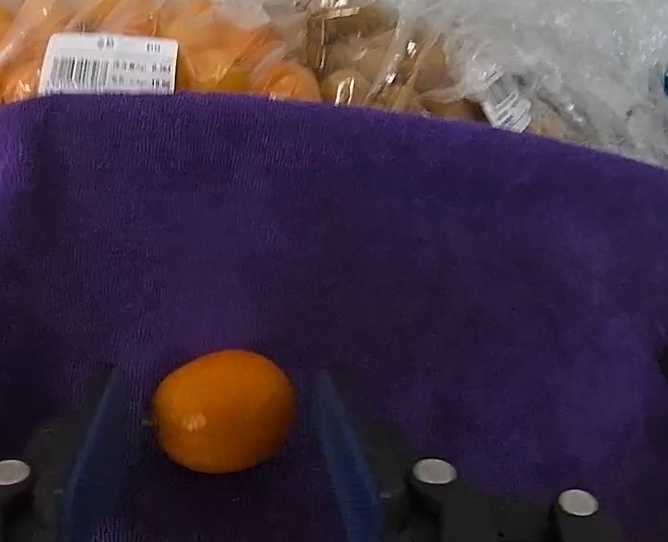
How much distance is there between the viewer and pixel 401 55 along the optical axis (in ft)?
0.669

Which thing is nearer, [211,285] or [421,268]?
[211,285]

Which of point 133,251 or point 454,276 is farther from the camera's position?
point 454,276

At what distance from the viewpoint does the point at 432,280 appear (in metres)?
0.181

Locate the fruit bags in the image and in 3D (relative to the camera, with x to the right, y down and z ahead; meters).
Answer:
(147,65), at (-0.066, -0.077, 0.166)

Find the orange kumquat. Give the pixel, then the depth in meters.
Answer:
(225, 410), 0.108 meters

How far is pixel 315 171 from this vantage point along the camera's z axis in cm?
17.4

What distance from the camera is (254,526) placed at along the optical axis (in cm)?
12.2

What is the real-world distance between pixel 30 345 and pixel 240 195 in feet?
0.278

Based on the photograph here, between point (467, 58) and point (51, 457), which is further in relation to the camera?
point (467, 58)

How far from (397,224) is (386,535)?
132mm

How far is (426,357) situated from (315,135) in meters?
0.083

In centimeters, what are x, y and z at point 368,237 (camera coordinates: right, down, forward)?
(1.3, -1.2, 18.2)

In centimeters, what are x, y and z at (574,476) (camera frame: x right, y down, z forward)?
(9.0, 7.2, 15.6)

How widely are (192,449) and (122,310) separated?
5.5cm

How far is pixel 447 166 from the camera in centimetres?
18.8

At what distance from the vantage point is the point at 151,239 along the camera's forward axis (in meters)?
0.154

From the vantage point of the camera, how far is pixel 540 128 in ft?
0.721

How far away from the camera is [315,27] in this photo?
21.3 cm
